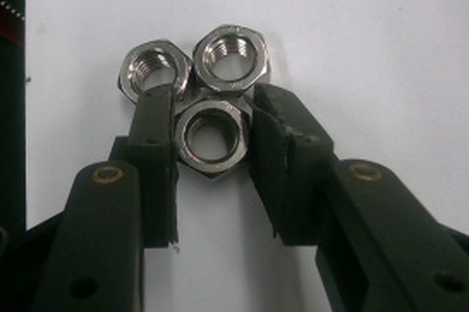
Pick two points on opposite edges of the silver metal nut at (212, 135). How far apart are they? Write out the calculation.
Actual size: about 1.8 cm
Opposite edges: (212, 100), (212, 177)
Size in the image = 177 - 100 = 77 px
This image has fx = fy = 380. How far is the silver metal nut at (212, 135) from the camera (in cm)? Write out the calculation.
Depth = focal length * actual size / size in the image = 380 * 1.8 / 77 = 8.9 cm
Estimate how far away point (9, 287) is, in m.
0.060
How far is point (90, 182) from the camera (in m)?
0.070
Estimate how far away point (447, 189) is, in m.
0.095
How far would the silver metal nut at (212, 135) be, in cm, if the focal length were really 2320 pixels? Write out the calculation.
Depth = focal length * actual size / size in the image = 2320 * 1.8 / 77 = 54.2 cm
